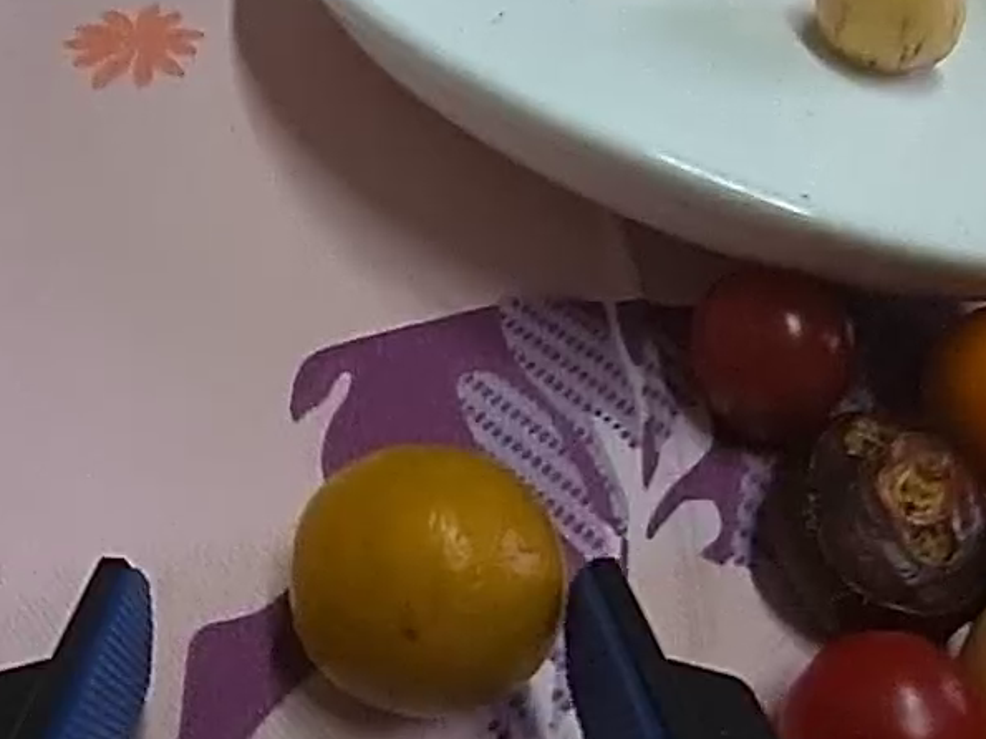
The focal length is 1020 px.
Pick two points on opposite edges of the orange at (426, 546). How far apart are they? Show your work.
Real size ≈ 3.5 cm
Endpoints: (426, 446), (426, 714)
Size in the image = 714 − 446 = 268 px
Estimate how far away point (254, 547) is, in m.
0.15
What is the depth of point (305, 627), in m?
0.13
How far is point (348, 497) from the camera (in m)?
0.13
